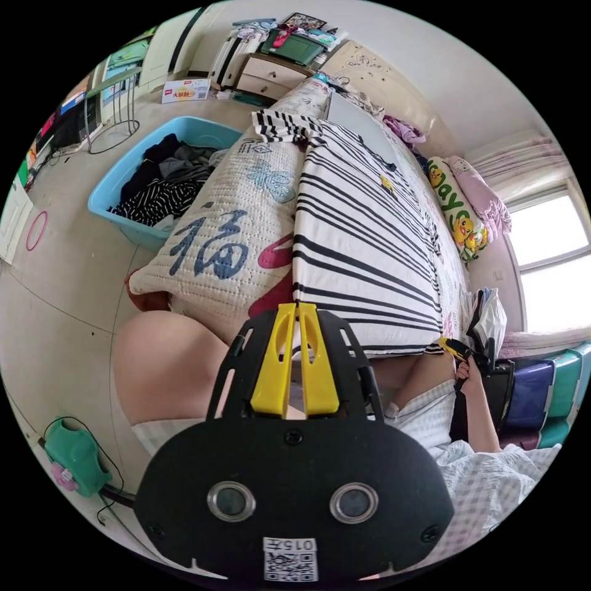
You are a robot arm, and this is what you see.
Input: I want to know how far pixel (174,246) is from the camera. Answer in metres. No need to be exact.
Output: Around 0.17 m.
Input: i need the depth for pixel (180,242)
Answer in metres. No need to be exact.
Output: Around 0.17 m.
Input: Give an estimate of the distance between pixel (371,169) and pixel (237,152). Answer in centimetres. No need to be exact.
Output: Around 40 cm.
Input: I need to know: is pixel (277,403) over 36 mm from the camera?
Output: Yes.
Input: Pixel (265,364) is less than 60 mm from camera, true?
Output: No.
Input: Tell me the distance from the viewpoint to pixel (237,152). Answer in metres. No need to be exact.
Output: Around 0.24 m.
